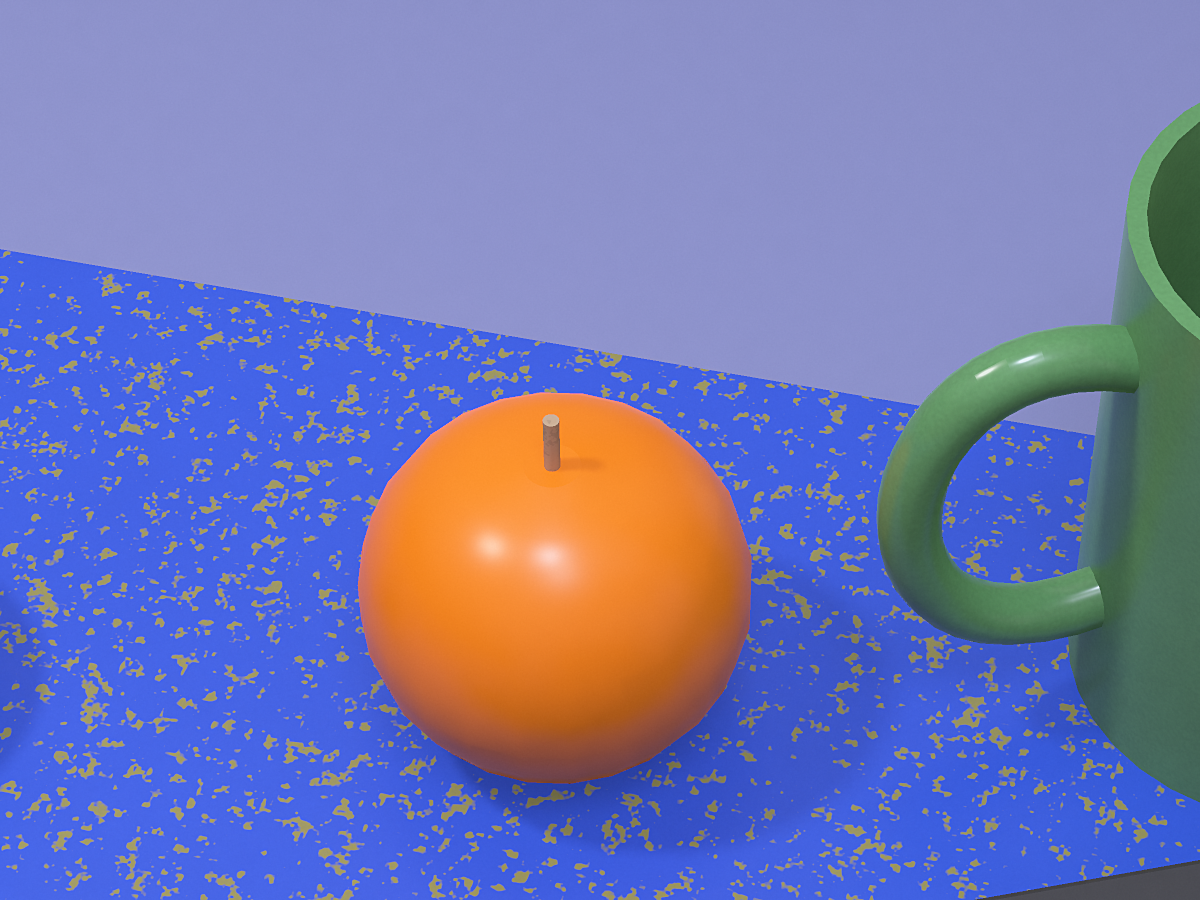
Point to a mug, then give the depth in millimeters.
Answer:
[1131, 487], 543 millimeters

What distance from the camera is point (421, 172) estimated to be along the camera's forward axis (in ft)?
2.21

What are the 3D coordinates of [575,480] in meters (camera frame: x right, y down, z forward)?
(-0.004, 0.005, 0.546)

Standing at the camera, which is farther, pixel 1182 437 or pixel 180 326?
pixel 180 326

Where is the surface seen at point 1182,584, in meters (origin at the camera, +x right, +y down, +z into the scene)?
(0.088, 0.020, 0.543)

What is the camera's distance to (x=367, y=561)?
22.00 inches

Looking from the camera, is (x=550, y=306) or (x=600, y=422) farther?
(x=550, y=306)

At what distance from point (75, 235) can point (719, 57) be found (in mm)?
129

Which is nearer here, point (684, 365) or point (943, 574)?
point (943, 574)

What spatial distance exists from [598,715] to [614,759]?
1.3cm

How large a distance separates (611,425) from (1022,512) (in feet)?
0.31

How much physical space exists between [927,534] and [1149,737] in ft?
0.19

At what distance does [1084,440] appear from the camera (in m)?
0.63

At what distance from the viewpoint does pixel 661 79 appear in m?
0.69

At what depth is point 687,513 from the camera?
55.0cm

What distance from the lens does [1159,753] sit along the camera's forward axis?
0.57 m

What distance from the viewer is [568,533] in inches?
21.29

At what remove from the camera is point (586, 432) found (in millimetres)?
554
